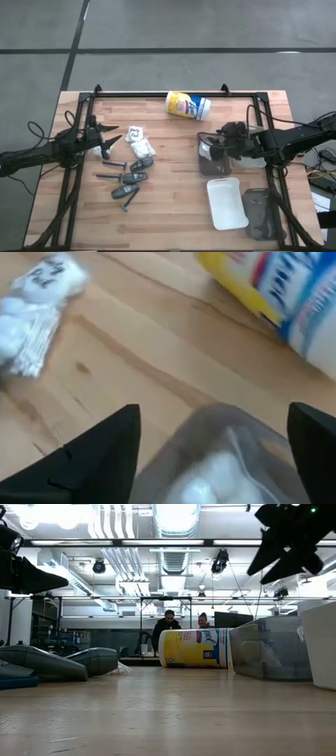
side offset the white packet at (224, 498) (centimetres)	right: 1.3
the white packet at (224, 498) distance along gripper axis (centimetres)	8.0
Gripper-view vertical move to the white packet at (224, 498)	down
